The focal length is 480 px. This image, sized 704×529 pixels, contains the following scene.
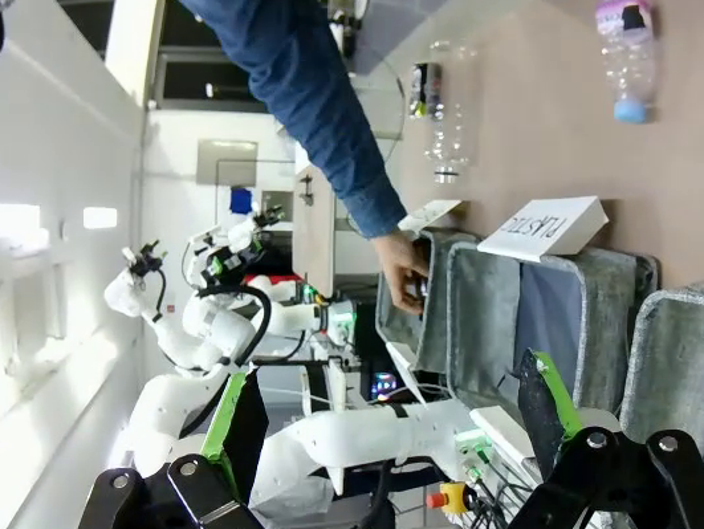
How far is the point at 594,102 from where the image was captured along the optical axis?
480 mm

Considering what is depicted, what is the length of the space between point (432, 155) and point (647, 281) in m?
0.595

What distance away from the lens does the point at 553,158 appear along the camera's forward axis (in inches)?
22.17

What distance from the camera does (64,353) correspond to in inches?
119.05

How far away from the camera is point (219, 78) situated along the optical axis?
570.2 cm

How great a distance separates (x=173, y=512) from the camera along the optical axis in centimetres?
9.4

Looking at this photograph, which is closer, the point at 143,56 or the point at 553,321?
the point at 553,321

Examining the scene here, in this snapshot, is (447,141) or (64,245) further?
(64,245)

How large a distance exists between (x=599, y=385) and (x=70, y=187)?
3.791m

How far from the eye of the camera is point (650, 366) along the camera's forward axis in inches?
12.54

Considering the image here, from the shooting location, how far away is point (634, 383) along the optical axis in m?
0.315

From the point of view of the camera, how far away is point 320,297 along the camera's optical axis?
215.8 centimetres

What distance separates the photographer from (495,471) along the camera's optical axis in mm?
879

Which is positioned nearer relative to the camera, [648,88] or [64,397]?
[648,88]

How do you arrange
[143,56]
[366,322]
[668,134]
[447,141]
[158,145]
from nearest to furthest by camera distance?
[668,134] < [447,141] < [366,322] < [143,56] < [158,145]

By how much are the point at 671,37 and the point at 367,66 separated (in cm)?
425.7

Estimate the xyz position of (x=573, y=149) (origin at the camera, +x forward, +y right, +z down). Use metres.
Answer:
(0.526, 0.264, -0.138)

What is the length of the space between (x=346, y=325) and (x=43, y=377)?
2.121 meters

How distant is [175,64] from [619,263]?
20.523ft

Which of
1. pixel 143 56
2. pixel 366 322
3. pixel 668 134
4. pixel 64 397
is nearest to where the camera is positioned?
pixel 668 134

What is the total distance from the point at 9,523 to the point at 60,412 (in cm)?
103.1

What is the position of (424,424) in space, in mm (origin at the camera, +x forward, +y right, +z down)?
(944, 147, 328)

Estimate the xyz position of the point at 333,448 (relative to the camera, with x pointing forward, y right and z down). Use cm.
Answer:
(84.5, -3.6, 33.8)
